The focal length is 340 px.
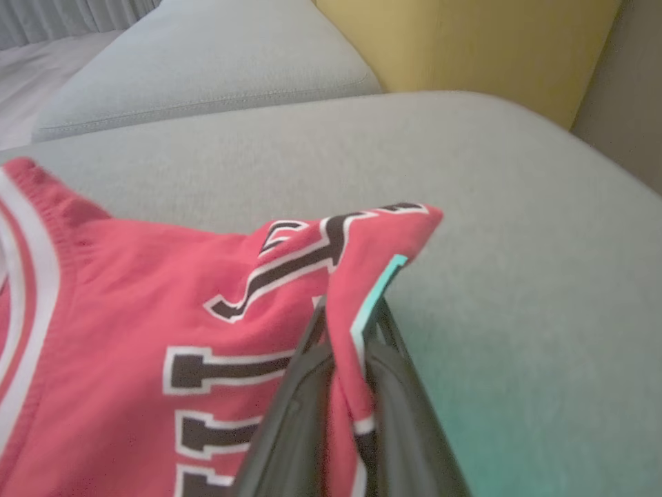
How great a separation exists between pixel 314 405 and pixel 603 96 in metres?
0.690

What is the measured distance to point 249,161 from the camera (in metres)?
0.260

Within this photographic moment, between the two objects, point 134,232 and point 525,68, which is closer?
point 134,232

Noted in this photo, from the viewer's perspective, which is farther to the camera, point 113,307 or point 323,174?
point 323,174

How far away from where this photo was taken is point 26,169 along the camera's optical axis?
0.165m

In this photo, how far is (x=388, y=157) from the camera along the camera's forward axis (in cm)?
25.9

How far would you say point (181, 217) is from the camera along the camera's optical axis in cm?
21.2

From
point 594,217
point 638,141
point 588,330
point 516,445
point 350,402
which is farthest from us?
point 638,141

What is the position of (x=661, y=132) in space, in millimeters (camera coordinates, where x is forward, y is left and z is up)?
(458, -471, 167)

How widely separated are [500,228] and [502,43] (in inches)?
16.19

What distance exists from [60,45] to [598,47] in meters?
3.583

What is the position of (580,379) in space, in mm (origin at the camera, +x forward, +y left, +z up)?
(130, -103, -54)

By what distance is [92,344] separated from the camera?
0.380ft

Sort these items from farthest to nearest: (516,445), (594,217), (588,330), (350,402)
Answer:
(594,217), (588,330), (516,445), (350,402)

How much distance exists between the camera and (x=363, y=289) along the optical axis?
0.273 feet

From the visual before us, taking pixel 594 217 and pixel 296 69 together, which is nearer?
pixel 594 217

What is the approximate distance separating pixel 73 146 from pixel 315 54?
1.338 ft

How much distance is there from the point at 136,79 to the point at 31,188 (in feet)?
1.546

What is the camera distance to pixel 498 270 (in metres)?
0.172

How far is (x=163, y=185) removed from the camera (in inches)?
9.47

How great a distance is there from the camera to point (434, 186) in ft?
0.749

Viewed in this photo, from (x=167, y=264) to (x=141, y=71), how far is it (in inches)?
21.75

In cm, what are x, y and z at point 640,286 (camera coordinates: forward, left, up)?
(16.3, -16.0, -1.9)
